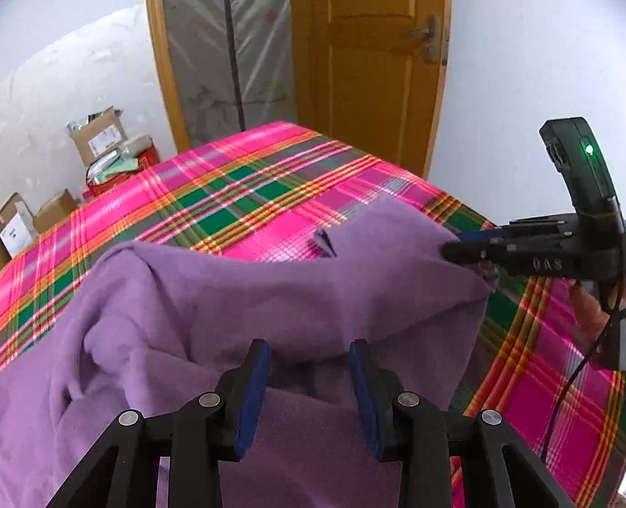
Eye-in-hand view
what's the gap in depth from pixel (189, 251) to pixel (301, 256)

about 3.9 centimeters

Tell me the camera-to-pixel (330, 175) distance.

about 36.1 centimeters

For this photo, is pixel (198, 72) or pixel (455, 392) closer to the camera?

pixel (455, 392)

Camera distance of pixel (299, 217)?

about 29.5 centimeters

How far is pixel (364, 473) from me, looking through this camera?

about 10.5 centimeters

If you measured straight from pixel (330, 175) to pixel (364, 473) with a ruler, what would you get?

about 33.3 centimeters

